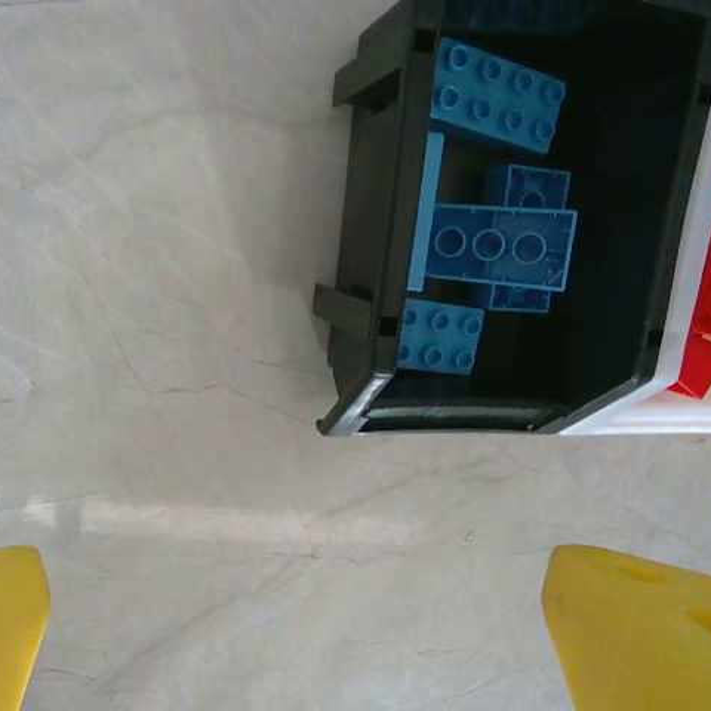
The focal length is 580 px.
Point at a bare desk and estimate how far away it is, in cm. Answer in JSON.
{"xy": [48, 296], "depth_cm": 24.0}
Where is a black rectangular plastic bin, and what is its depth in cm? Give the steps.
Location: (374, 208)
Edge pixels: (342, 218), (685, 218)
Span in pixels = 685 − 342 = 343 px
Physical span ≈ 13.0 cm
Distance = focal length × physical span ÷ span in pixels = 580 × 13.0 ÷ 343 = 22.0 cm
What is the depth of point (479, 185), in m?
0.271
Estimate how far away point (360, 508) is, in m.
0.298
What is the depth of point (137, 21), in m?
0.226
